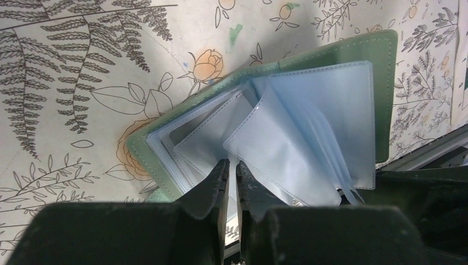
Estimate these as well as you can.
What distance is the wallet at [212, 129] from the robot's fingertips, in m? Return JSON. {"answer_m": 0.026}
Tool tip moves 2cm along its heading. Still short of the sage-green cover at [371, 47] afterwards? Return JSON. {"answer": true}
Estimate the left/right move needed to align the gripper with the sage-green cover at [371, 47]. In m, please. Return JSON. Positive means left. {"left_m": -0.073}
